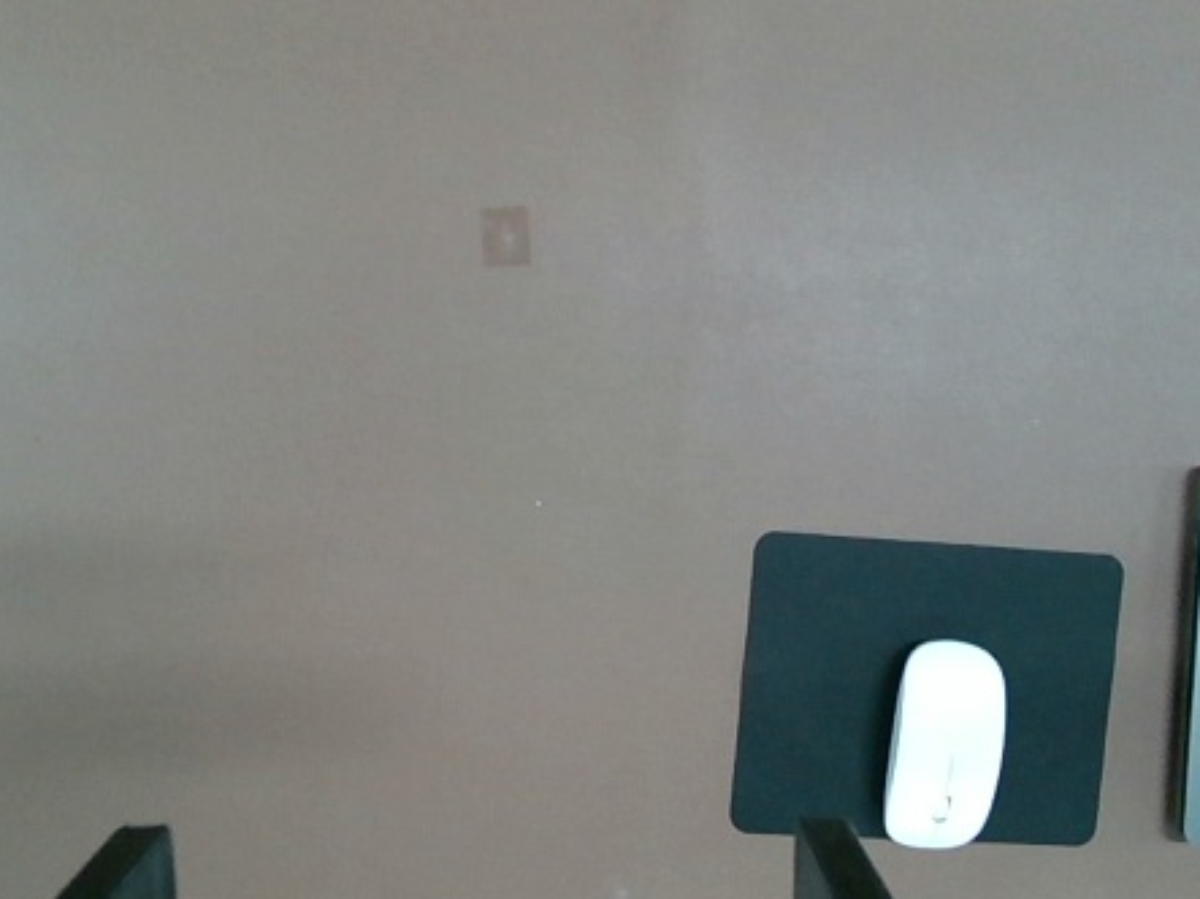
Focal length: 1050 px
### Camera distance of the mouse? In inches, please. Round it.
about 22 inches

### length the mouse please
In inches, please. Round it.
about 4 inches

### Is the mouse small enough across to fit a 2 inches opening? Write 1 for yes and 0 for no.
0

